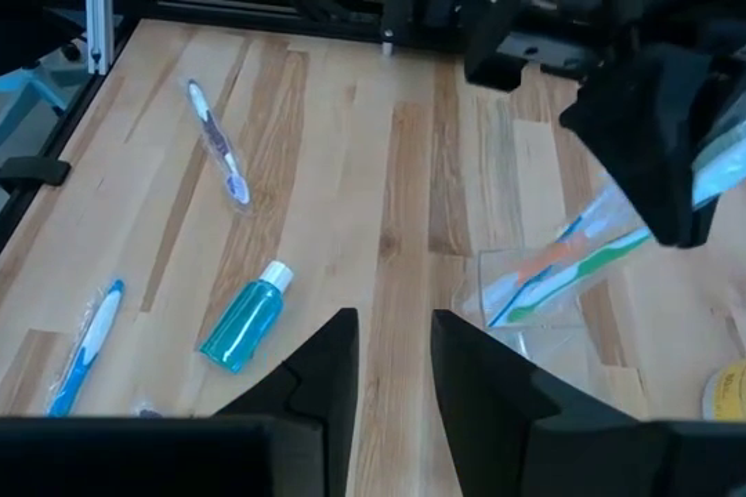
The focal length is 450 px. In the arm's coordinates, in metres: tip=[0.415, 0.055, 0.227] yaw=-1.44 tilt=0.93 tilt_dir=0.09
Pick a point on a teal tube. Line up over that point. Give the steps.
Teal tube: pixel (242, 318)
Spot straight below the gripper: (352, 463)
Error right in the picture ≈ -0.085 m
Error up in the picture ≈ 0.098 m
Picture right, in the arm's axes = (cos(yaw), sin(yaw)) = (cos(-1.44), sin(-1.44)) = (0.130, -0.991)
Picture up, in the arm's axes = (-sin(yaw), cos(yaw)) = (0.991, 0.130)
Move = error right * picture right + error up * picture up = -0.085 * (0.130, -0.991) + 0.098 * (0.991, 0.130) = (0.086, 0.097) m
Goal = tip + move = (0.415, 0.055) + (0.086, 0.097) = (0.501, 0.152) m
Distance to move = sqrt(0.086^2 + 0.097^2) = 0.130 m
Lined up before the move (within 0.02 m)? 0.130 >= 0.02, so no
